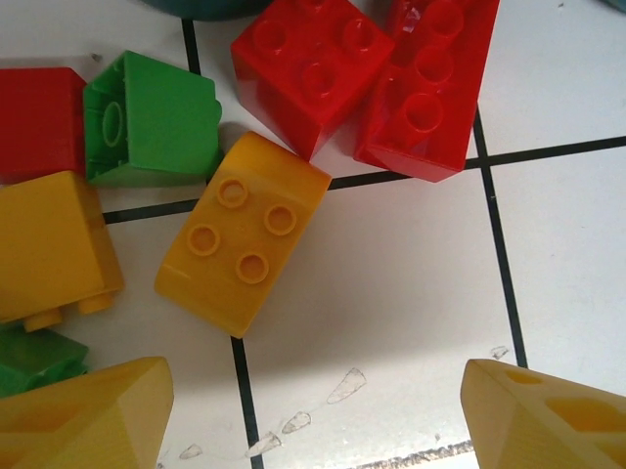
* **nearer to lens (the tile seen at (555, 72) / the red lego seen at (311, 56)):** The red lego.
* **the flatter green brick seen at (153, 112) width, estimated:** 4 centimetres.
